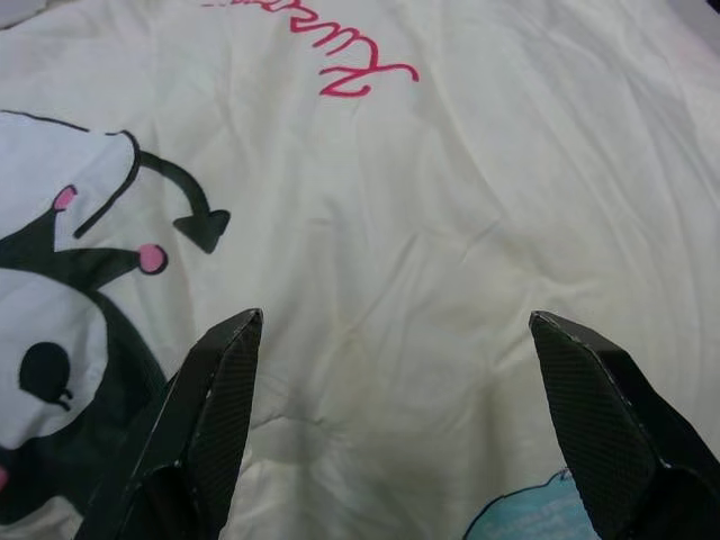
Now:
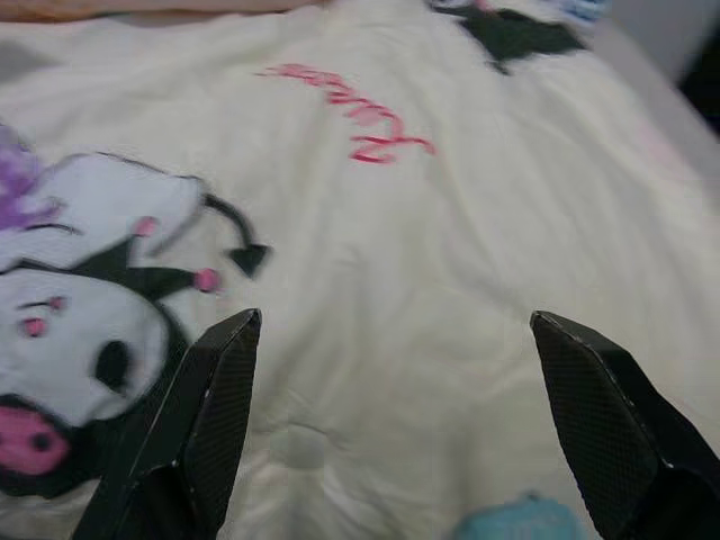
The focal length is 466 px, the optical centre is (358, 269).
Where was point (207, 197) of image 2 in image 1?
[142, 156]
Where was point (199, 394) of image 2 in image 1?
on the gripper
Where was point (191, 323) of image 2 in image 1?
[137, 313]
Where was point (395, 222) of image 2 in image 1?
[379, 167]
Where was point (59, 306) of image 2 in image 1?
out of view
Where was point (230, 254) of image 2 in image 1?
[176, 225]
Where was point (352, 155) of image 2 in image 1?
[323, 91]
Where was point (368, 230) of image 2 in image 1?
[346, 179]
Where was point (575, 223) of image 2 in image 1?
[598, 150]
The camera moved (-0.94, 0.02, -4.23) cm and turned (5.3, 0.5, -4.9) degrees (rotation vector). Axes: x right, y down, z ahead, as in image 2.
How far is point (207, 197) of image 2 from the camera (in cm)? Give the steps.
Match in image 1: (142, 156)
Lens distortion: small
Without the rotation = (142, 156) rotated by (-5.3, -0.5, 4.9) degrees = (150, 183)
Disparity in x = 150 - 207 = -57 px
Pixels from centre = 150 - 358 = -208 px
Depth = (focal length * move right - pixels from centre * move ahead) / disparity = (466 * (-0.94) - (-208) * (-4.23)) / (-57) = (-438.04 - 879.84) / (-57) = -1317.88 / (-57) = 23.1 cm
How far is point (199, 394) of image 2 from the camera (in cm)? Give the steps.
Match in image 1: it moves with the camera, so can't triangulate
Depth ≈ 7.6 cm
